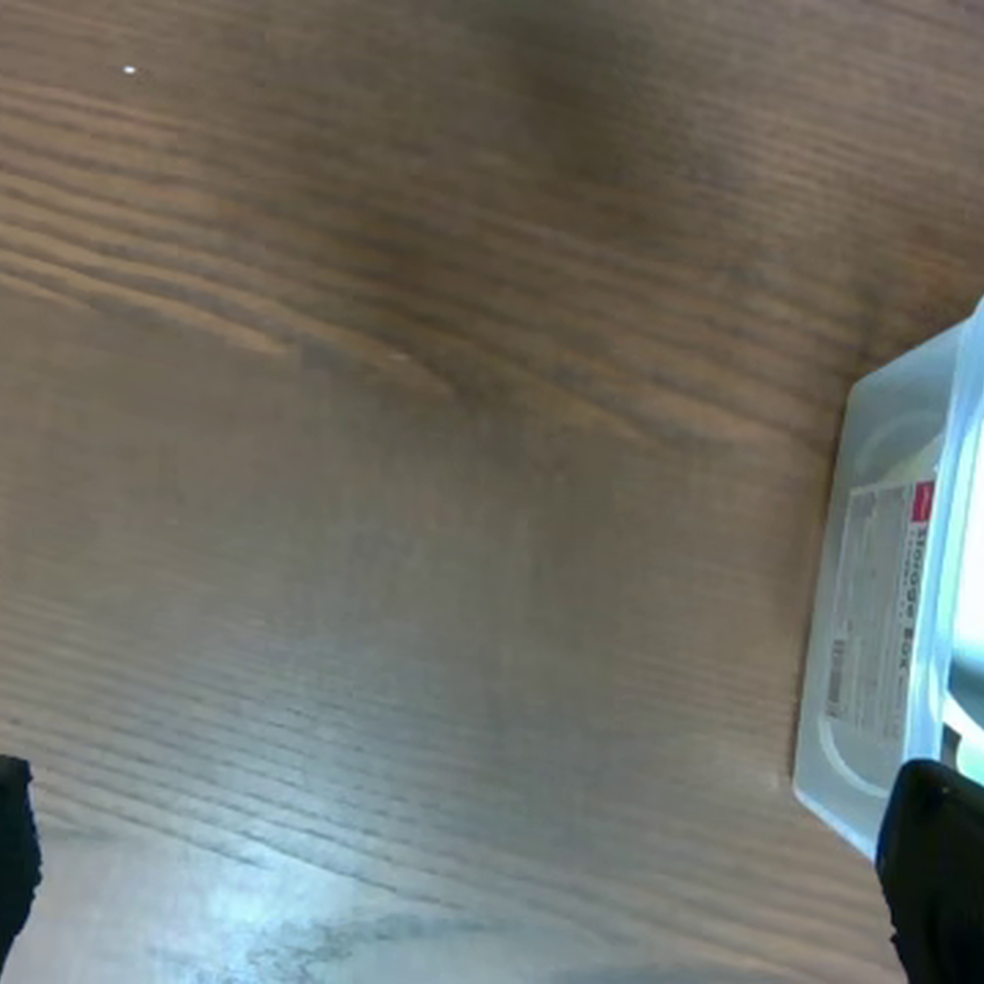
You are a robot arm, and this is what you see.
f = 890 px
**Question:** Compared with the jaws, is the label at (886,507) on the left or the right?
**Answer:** Right.

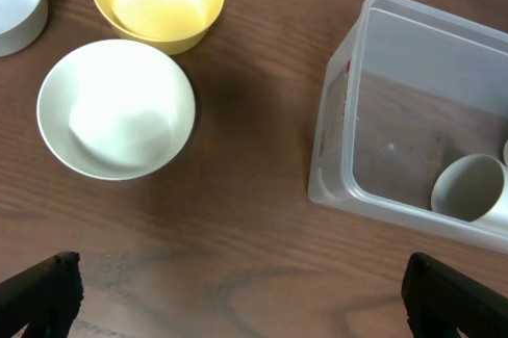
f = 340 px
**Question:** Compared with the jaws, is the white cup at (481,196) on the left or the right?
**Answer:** Right.

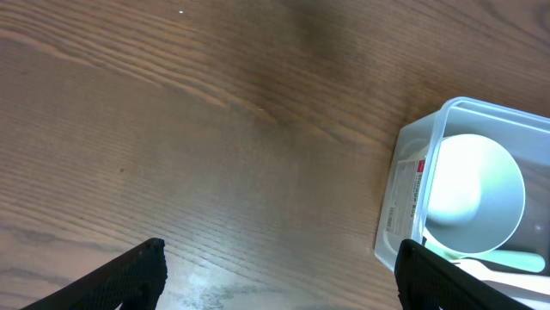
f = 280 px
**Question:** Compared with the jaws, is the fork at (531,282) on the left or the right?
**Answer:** Right.

